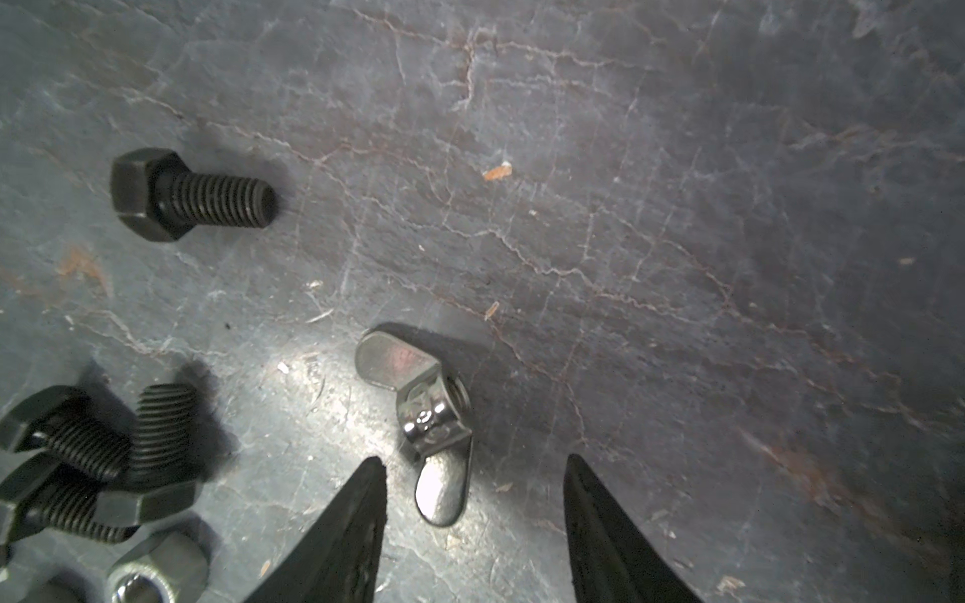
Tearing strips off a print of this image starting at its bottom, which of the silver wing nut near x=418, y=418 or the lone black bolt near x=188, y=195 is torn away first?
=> the silver wing nut
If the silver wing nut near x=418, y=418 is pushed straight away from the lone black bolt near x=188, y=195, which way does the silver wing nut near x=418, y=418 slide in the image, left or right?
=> right
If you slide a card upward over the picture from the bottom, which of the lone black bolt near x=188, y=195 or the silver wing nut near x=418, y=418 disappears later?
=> the lone black bolt
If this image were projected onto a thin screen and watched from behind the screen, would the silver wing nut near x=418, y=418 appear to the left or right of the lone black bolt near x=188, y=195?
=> left
